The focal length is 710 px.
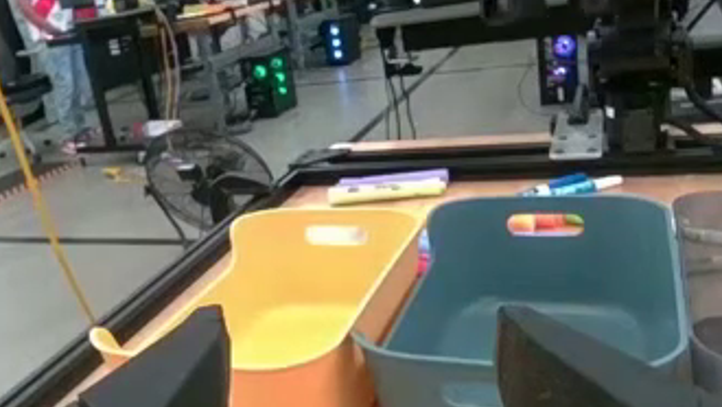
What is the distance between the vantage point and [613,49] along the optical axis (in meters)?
0.679

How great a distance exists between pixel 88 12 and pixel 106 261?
1.687 metres

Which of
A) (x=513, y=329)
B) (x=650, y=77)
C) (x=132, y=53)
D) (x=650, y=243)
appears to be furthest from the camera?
(x=132, y=53)

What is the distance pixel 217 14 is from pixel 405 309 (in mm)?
3547

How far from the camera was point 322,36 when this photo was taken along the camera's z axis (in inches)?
185.66

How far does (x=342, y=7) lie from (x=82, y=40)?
1.889 m

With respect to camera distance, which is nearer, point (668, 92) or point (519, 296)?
point (519, 296)

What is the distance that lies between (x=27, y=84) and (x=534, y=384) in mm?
4463

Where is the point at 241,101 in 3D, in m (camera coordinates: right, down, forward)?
(-0.693, -0.584, 4.043)

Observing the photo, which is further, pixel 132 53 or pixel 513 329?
pixel 132 53

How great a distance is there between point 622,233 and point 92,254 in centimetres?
253.6

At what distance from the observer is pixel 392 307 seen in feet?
1.393

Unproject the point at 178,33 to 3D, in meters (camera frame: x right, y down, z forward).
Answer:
(-0.976, -0.902, 3.700)

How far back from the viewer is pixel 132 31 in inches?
142.85

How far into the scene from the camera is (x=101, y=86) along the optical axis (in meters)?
3.659

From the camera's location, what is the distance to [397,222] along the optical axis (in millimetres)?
482

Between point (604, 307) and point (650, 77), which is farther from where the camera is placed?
point (650, 77)

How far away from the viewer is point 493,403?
325mm

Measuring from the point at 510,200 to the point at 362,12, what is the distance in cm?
453.8

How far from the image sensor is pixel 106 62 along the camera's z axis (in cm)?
364.2

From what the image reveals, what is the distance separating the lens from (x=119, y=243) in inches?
107.99

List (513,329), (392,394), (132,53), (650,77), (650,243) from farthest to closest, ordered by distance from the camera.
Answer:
(132,53)
(650,77)
(650,243)
(392,394)
(513,329)

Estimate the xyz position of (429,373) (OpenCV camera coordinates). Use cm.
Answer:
(3.0, 7.5, 31.8)
